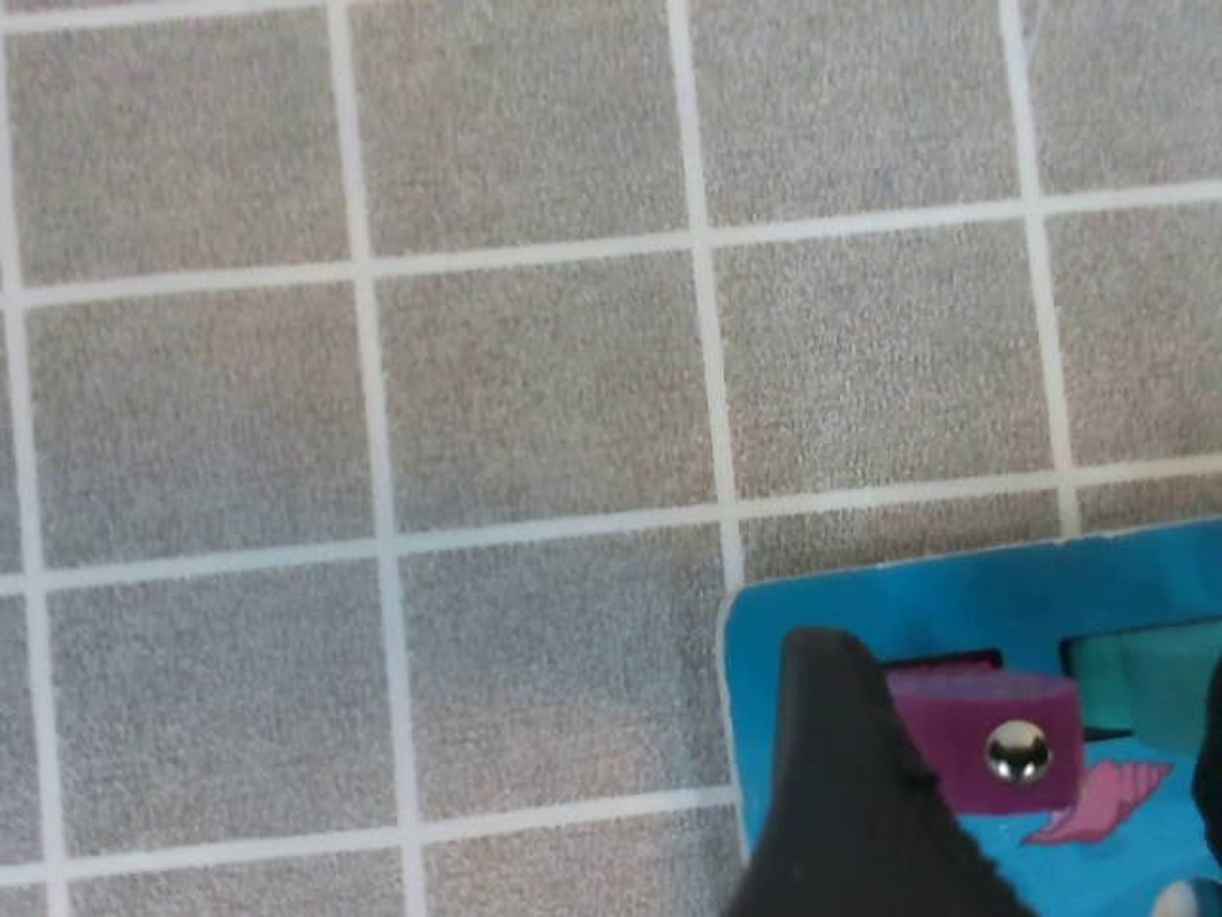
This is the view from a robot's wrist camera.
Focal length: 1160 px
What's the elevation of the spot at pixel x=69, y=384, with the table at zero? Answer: ~0.0 centimeters
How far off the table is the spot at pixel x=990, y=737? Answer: ~3.9 centimeters
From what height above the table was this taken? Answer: ~16.8 centimeters
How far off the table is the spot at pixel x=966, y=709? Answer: ~3.8 centimeters
